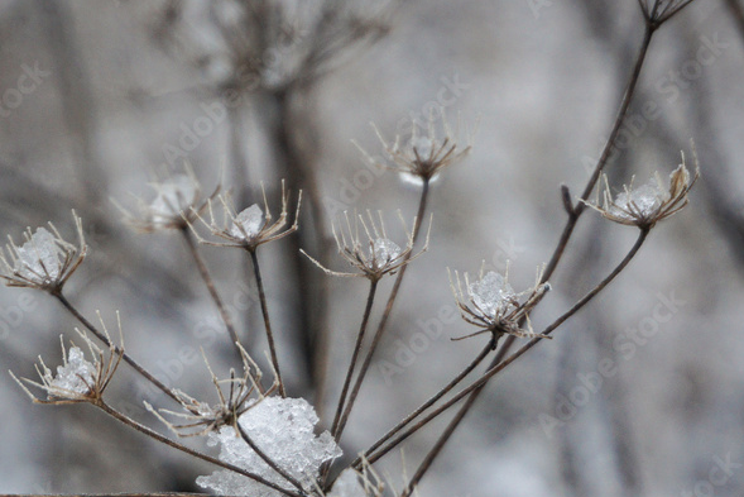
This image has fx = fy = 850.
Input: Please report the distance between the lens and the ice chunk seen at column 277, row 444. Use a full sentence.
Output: The range from the camera to the ice chunk seen at column 277, row 444 is 0.087 m.
